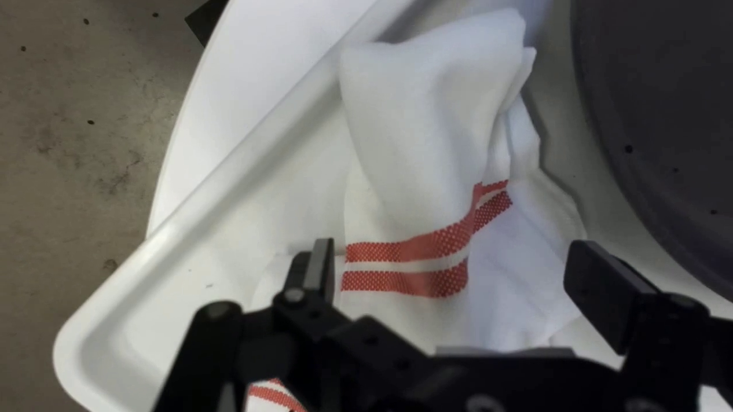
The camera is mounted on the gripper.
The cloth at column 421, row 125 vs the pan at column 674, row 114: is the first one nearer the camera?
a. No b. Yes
b

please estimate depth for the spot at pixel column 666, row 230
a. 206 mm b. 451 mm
a

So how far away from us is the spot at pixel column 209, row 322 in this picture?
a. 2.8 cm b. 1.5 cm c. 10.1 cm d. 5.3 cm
c

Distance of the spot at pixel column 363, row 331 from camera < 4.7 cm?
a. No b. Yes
a

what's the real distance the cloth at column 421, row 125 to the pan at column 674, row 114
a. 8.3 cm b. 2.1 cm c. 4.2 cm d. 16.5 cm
d

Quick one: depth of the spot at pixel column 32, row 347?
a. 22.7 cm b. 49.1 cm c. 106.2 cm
c

